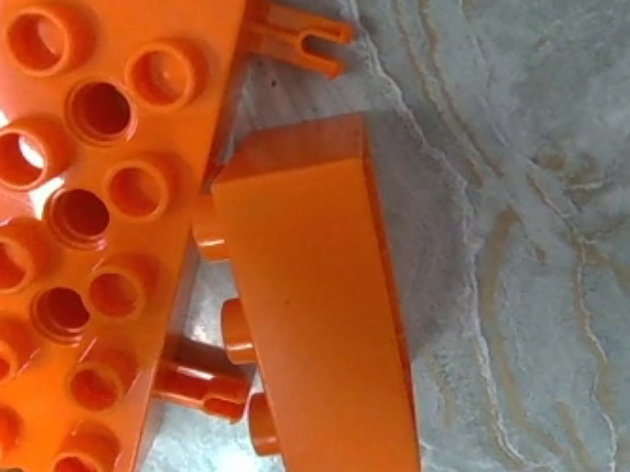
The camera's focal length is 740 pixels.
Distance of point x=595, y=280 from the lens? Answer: 126 millimeters
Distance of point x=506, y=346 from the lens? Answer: 132 millimeters
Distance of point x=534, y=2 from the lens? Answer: 112 millimeters
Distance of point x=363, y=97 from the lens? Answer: 119 millimeters
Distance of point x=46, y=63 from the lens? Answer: 100 millimeters
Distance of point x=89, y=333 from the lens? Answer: 116 millimeters
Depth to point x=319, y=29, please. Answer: 109 millimeters
